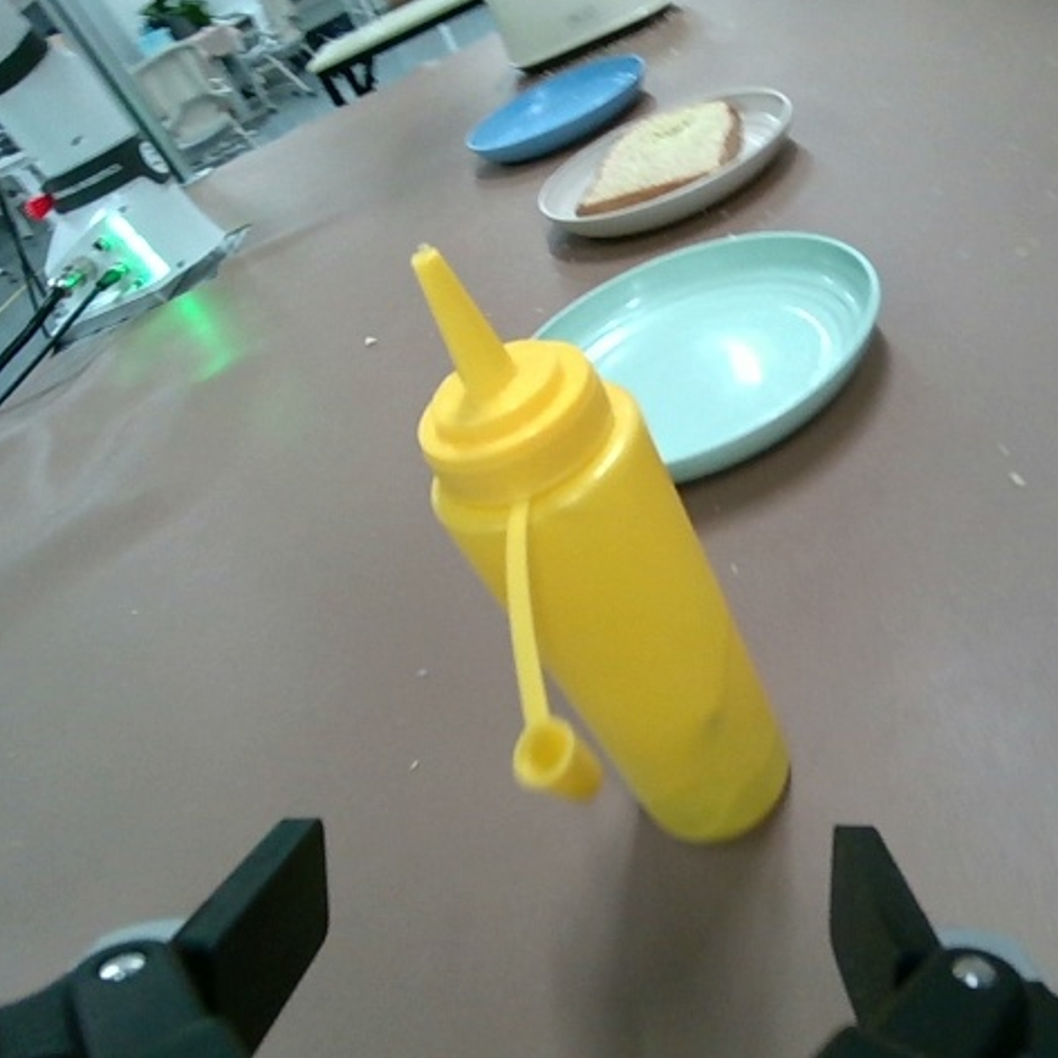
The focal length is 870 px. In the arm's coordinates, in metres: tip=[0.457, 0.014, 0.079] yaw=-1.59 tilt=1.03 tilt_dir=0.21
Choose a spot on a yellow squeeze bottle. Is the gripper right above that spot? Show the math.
Yellow squeeze bottle: pixel (557, 500)
Where the gripper would land: (727, 1012)
Gap right in the image ≈ 0.012 m (measured in the arm's xy plane; from this camera angle, the point appears left of the landing spot)
Gap up in the image ≈ 0.046 m
Image right, in the arm's axes = (cos(yaw), sin(yaw)) = (cos(-1.59), sin(-1.59)) = (-0.019, -1.000)
Image up, in the arm's axes = (-sin(yaw), cos(yaw)) = (1.000, -0.019)
Move = gap right · image right + gap up · image up = 0.012 · (-0.019, -1.000) + 0.046 · (1.000, -0.019) = (0.046, -0.013) m
Goal = tip + move = (0.457, 0.014) + (0.046, -0.013) = (0.503, 0.001) m
Distance to move = √(0.046² + (-0.013)²) = 0.048 m
Lined up (within 0.02 m)? 0.048 ≥ 0.02, so no
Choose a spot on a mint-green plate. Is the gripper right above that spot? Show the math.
Mint-green plate: pixel (736, 335)
Where the gripper would land: (727, 1012)
Gap right in the image ≈ 0.038 m
Gap up in the image ≈ 0.319 m
Image right, in the arm's axes = (cos(yaw), sin(yaw)) = (cos(-1.59), sin(-1.59)) = (-0.019, -1.000)
Image up, in the arm's axes = (-sin(yaw), cos(yaw)) = (1.000, -0.019)
Move = gap right · image right + gap up · image up = 0.038 · (-0.019, -1.000) + 0.319 · (1.000, -0.019) = (0.318, -0.044) m
Goal = tip + move = (0.457, 0.014) + (0.318, -0.044) = (0.775, -0.030) m
Distance to move = √(0.318² + (-0.044)²) = 0.321 m
Lined up (within 0.02 m)? 0.321 ≥ 0.02, so no
